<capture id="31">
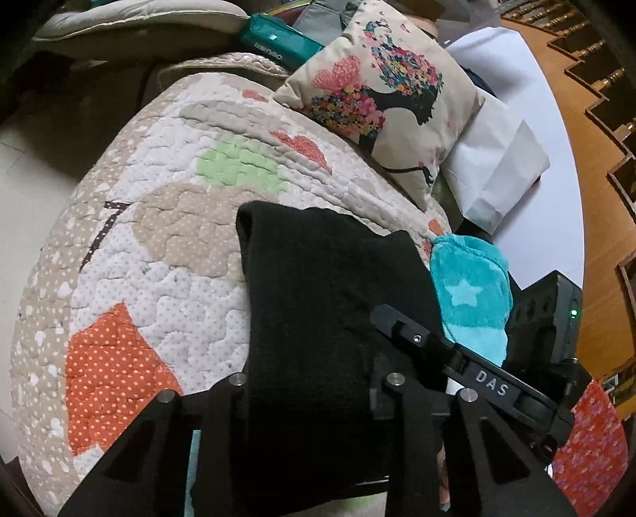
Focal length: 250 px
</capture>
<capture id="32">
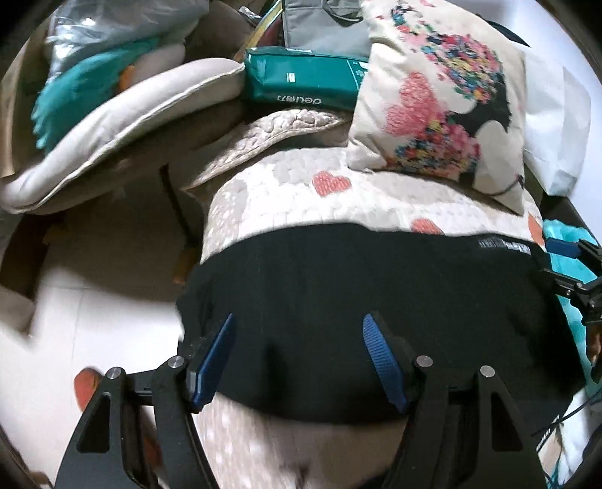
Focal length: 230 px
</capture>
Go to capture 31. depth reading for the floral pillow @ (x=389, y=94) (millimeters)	332
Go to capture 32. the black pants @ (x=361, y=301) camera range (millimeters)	173
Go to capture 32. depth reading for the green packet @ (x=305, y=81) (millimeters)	254
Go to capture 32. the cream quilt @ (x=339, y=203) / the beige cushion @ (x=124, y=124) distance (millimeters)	261
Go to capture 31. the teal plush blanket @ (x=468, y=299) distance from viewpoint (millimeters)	343
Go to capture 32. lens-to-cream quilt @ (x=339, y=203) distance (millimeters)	236
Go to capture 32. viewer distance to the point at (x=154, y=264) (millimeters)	552
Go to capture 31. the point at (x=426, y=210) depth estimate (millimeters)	494
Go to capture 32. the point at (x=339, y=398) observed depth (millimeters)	138
